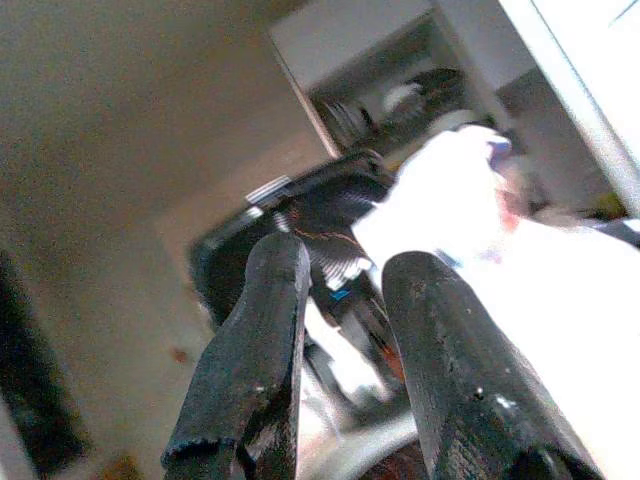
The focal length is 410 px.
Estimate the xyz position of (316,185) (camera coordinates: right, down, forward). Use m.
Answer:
(-0.007, -0.114, 0.941)

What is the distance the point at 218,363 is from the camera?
0.062 metres

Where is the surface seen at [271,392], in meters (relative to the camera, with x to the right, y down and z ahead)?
(-0.007, 0.023, 0.058)

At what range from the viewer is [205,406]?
0.057 m

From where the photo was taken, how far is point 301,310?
75 mm

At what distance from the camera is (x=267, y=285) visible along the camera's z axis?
7.6 centimetres

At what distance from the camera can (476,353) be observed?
2.45 inches

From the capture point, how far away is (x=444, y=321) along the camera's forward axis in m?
0.070

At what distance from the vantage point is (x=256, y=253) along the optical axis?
9.3cm

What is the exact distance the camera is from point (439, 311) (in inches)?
2.87

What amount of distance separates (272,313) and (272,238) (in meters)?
0.031

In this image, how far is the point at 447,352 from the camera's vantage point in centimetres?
6.5

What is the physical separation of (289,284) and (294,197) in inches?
34.31

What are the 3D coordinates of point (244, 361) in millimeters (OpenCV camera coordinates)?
(-11, 19, 61)

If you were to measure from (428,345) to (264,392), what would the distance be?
30 millimetres
